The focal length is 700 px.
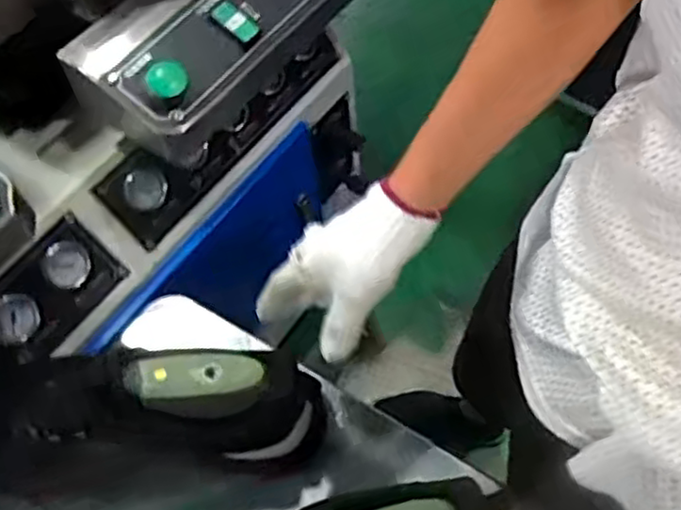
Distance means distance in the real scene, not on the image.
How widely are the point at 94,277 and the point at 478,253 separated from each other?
2.967 feet

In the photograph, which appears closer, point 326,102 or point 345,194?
point 326,102

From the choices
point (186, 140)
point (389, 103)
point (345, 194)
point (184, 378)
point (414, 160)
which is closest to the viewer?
point (414, 160)

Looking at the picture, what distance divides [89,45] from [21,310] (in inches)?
11.68

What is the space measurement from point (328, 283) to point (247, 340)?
245 mm

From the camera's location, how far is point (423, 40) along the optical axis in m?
2.223

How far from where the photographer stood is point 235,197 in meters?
0.963

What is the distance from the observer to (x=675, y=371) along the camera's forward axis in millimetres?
386

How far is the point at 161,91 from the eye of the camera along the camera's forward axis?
28.51 inches

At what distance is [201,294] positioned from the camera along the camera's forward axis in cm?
108.2

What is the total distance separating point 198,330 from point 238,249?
0.318 meters

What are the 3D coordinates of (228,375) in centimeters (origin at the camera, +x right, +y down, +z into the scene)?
(-9.1, 9.8, 58.0)

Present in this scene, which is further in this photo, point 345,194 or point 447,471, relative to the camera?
point 345,194

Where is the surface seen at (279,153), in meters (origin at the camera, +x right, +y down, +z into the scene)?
(-0.087, -0.146, 1.010)

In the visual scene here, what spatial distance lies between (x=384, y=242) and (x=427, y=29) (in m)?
1.918

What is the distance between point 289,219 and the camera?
112.7 centimetres

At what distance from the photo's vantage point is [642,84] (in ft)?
1.534

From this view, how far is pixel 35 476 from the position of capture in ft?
2.159

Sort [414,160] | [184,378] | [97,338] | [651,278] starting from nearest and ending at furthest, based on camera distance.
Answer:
[651,278]
[414,160]
[184,378]
[97,338]

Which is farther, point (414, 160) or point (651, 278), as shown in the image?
point (414, 160)

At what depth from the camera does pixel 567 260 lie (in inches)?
17.77

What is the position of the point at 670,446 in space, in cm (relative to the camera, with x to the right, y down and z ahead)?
(18.7, 10.8, 39.5)

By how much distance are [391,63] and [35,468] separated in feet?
5.757
